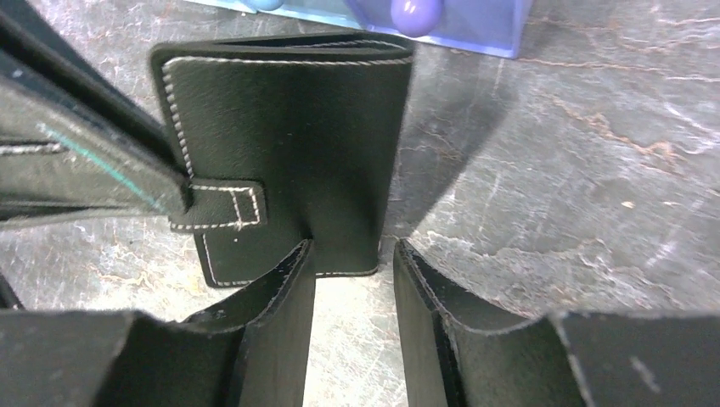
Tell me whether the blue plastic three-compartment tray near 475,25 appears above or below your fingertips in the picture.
above
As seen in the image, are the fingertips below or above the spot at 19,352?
above
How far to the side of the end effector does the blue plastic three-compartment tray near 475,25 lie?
4.7 cm right
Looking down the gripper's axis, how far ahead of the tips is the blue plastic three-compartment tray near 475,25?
6.2 cm
